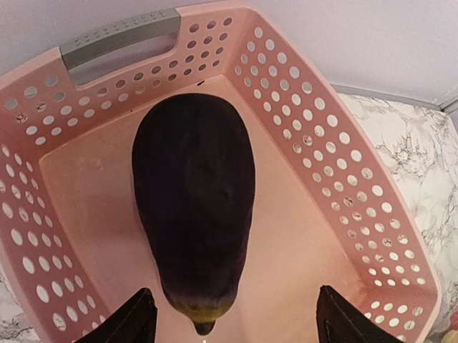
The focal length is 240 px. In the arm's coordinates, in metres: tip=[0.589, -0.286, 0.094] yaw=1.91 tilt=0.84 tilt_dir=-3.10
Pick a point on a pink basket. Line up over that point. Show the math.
Pink basket: at (333, 224)
Spot straight below the gripper: (203, 286)
Gap right in the picture ≈ 0.116 m
Gap up in the picture ≈ 0.046 m
Picture right, in the arm's axes = (cos(yaw), sin(yaw)) = (cos(1.91), sin(1.91)) = (-0.333, 0.943)
Picture up, in the arm's axes = (-sin(yaw), cos(yaw)) = (-0.943, -0.333)
Move = gap right × picture right + gap up × picture up = 0.116 × (-0.333, 0.943) + 0.046 × (-0.943, -0.333) = (-0.082, 0.094) m
Goal = tip + move = (0.589, -0.286) + (-0.082, 0.094) = (0.507, -0.192) m
Length of the move = √((-0.082)² + 0.094²) = 0.125 m
Lined up before the move (within 0.02 m)? 0.125 ≥ 0.02, so no
